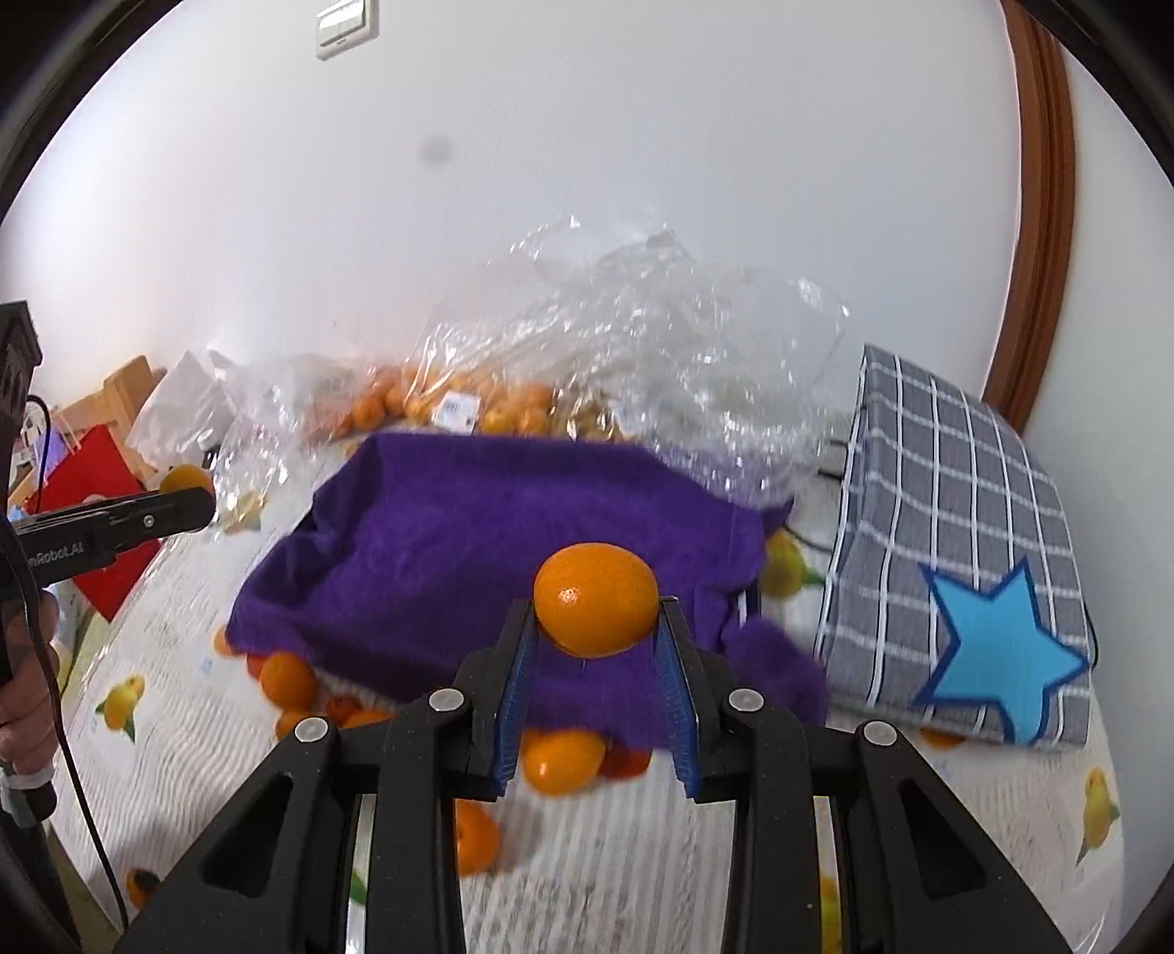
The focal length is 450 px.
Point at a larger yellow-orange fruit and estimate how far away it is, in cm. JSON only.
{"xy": [596, 601], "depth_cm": 10.9}
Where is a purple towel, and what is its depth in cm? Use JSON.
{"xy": [409, 558], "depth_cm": 31.1}
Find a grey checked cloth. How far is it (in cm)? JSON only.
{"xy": [947, 492], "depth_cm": 28.1}
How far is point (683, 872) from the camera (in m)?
0.155
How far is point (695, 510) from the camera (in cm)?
32.5
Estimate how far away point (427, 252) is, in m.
0.439
